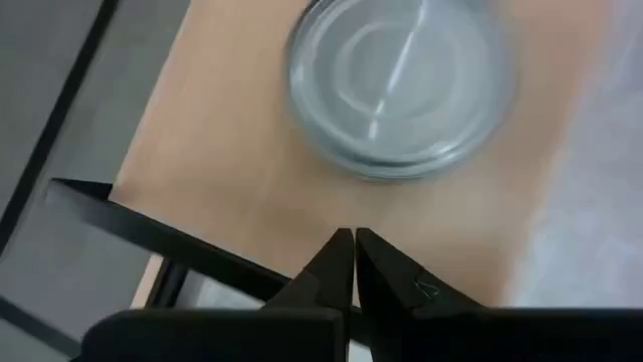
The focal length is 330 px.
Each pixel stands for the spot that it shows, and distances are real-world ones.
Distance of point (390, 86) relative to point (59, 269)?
Around 60 in
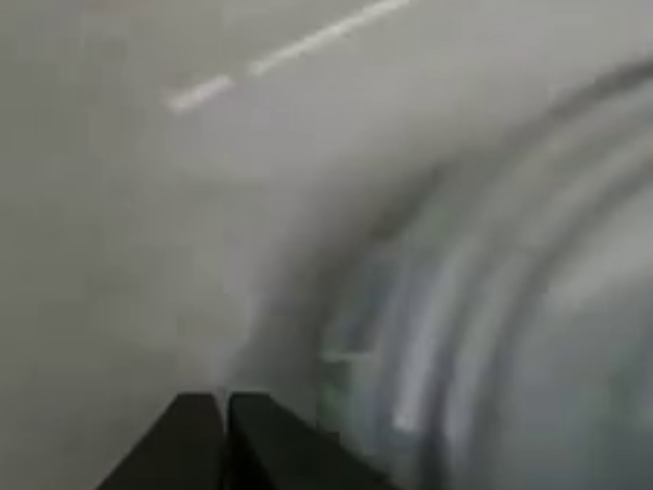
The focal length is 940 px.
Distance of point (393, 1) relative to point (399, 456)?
Around 2 in
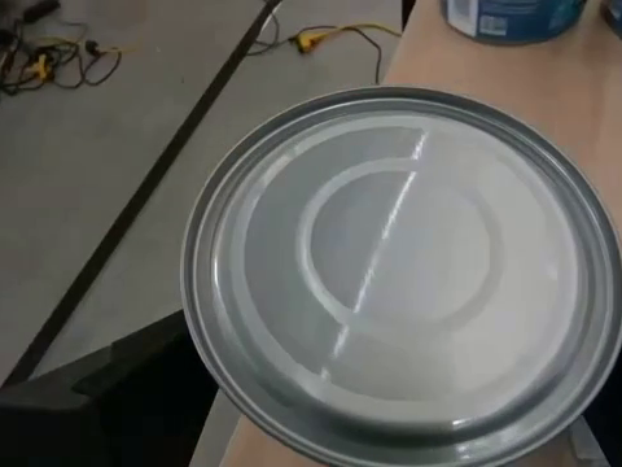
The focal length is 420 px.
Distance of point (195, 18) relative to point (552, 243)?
Around 93 in
